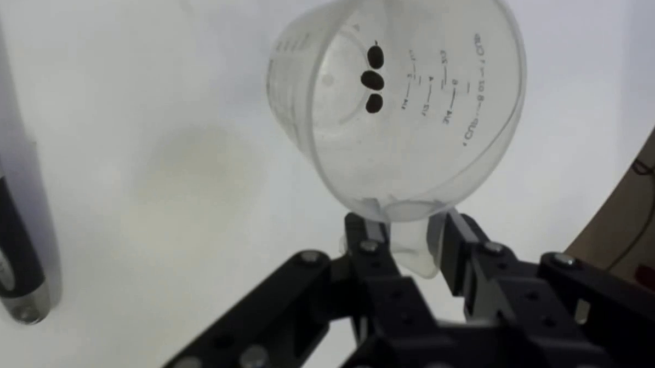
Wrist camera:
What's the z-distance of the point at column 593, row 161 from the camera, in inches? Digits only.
15

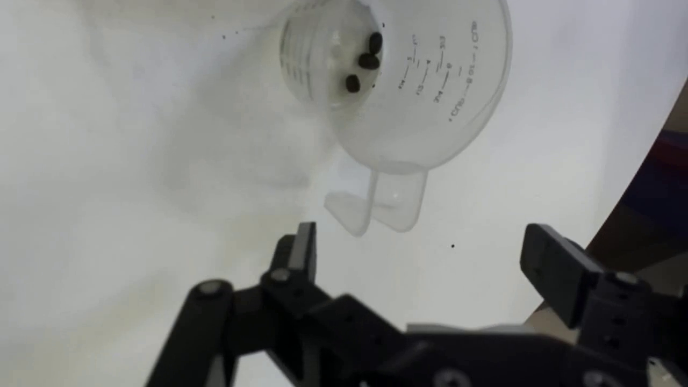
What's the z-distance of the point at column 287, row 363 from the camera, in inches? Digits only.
4

